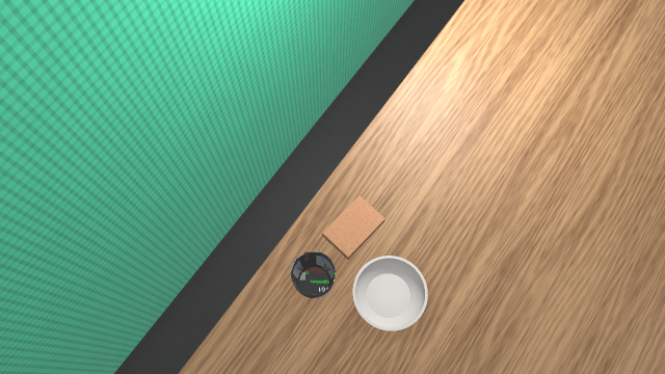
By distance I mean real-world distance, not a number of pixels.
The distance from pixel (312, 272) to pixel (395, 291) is 143 millimeters.
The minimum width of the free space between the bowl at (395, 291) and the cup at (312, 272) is 33 millimeters.
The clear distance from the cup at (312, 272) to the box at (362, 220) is 37 millimeters.
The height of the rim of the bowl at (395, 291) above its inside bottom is 31 millimeters.
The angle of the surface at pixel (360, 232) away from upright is 90 degrees.
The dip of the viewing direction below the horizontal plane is 70 degrees.
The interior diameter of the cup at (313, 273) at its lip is 67 millimeters.
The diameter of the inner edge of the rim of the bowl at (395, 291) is 113 millimeters.
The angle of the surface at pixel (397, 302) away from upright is 90 degrees.
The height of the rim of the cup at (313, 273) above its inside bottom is 78 millimeters.
